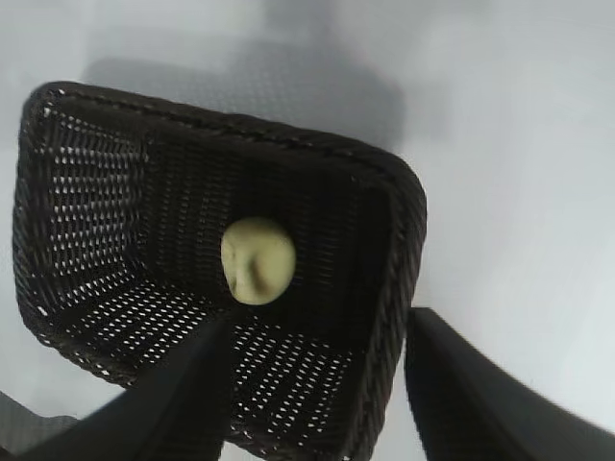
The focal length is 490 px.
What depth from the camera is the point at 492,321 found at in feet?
1.066

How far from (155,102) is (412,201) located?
0.170 meters

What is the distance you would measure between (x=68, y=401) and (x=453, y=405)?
1.648 ft

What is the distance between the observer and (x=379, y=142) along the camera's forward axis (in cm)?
34.8

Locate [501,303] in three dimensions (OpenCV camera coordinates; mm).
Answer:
(124, 54, 323)

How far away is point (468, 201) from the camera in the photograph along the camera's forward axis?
1.073 ft

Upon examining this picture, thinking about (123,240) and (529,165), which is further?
(123,240)

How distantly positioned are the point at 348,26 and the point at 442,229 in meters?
0.157

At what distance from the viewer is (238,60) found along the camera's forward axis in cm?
38.6

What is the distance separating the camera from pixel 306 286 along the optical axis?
1.214 feet

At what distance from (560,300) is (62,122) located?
14.10 inches

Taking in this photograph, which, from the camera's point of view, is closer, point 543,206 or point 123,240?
point 543,206

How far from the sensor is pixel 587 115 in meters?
0.298

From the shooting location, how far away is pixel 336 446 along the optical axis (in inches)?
10.93

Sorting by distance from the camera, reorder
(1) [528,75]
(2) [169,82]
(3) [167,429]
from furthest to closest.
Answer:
(2) [169,82] → (1) [528,75] → (3) [167,429]

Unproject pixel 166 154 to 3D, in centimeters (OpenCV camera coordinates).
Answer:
(-12.1, -5.5, 41.5)

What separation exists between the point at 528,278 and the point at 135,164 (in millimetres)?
317

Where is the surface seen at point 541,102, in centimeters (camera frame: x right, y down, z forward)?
(14.3, -7.3, 30.7)

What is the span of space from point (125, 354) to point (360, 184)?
0.682 ft

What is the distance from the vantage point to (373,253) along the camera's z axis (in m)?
0.349

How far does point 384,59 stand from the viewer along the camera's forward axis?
34.3cm

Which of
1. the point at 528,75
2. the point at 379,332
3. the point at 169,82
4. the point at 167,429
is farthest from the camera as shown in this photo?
the point at 169,82

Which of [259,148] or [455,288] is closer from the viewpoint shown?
[259,148]
